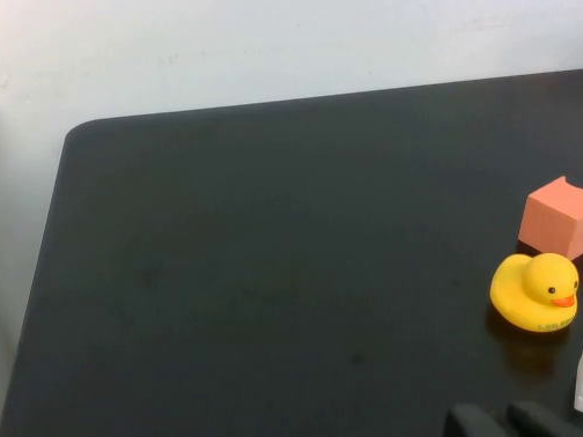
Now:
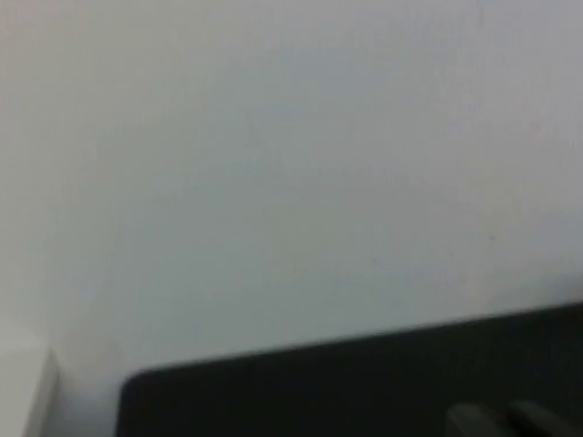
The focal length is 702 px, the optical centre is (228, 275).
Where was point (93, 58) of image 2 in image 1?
out of view
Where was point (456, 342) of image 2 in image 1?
[460, 94]
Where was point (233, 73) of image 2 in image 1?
out of view
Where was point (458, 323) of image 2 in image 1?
[465, 77]
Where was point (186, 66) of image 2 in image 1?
out of view
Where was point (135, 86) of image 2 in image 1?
out of view
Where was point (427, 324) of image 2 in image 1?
[429, 77]
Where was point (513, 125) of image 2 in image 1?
out of view
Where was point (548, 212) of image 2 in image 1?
out of view
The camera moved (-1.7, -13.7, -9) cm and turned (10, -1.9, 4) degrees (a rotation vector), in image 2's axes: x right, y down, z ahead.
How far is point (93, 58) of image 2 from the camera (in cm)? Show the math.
Same point in image 1: out of view, so can't triangulate
Estimated depth ~ 60.8 cm
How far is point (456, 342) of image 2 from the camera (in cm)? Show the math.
Same point in image 1: (460, 94)
Lens distortion: small
With the camera's turn undone = (460, 94) rotated by (-10, 1.9, -4) degrees = (470, 203)
Parallax in y = 203 - 342 = -139 px
Pixels from centre = 203 - 275 = -72 px
Depth = (focal length * move down - pixels from centre * move ahead) / parallax = (702 * (-13.7) - (-72) * (-9)) / (-139) = (-9617.4 - 648) / (-139) = -10265.4 / (-139) = 73.9 cm
